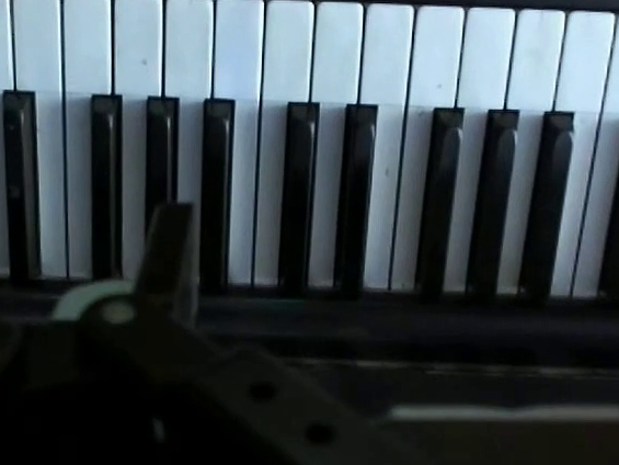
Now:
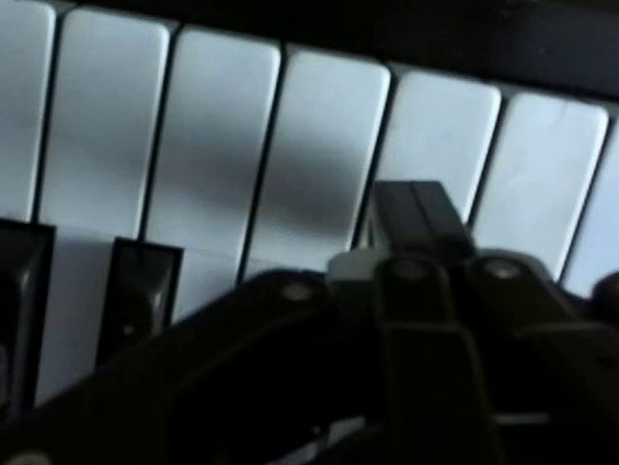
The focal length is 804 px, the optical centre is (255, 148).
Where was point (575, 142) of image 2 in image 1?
[203, 17]
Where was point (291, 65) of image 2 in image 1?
[67, 0]
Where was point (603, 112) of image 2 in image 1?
[211, 1]
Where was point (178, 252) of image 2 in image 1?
[34, 95]
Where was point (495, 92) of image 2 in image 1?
out of view
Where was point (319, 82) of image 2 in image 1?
[81, 6]
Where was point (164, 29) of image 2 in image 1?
out of view
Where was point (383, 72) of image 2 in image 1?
out of view
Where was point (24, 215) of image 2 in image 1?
out of view
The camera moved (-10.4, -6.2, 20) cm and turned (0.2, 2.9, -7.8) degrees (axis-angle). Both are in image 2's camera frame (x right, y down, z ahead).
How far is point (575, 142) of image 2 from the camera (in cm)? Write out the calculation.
In image 1: (203, 17)
Lens distortion: small
Corrected for the turn = (203, 17) rotated by (-0.2, -2.9, 7.8) degrees = (180, 11)
Shift in x = 180 − 575 = -395 px
Pixels from centre = 180 − 255 = -75 px
Depth = (focal length × move right − pixels from centre × move ahead) ÷ shift = (804 × (-10.4) − (-75) × 20) ÷ (-395) = (-8361.6 − (-1500)) ÷ (-395) = -6861.6 ÷ (-395) = 17.4 cm
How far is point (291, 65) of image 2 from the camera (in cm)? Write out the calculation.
In image 1: (67, 0)
Lens distortion: small
Corrected for the turn = (67, 0) rotated by (-0.2, -2.9, 7.8) degrees = (46, -26)
Shift in x = 46 − 291 = -245 px
Pixels from centre = 46 − 255 = -209 px
Depth = (focal length × move right − pixels from centre × move ahead) ÷ shift = (804 × (-10.4) − (-209) × 20) ÷ (-245) = (-8361.6 − (-4180)) ÷ (-245) = -4181.6 ÷ (-245) = 17.1 cm
